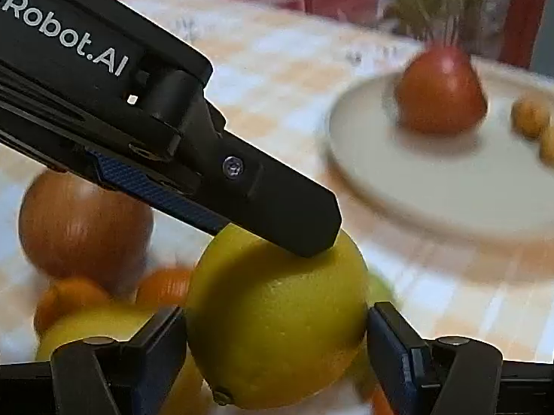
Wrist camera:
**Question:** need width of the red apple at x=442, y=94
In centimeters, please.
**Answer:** Around 5.7 centimeters, I'd say.

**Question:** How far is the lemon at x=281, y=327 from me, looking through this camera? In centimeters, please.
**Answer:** Around 13.2 centimeters.

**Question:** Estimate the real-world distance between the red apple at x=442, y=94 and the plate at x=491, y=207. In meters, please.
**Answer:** They're about 0.078 meters apart.

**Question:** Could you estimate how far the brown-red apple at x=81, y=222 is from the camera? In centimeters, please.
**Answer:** Estimated at 24.2 centimeters.

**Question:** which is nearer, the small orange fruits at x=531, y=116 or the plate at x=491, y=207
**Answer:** The plate is closer.

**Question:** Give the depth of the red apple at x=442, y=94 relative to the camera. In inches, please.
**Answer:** I'd say 13.4 inches.

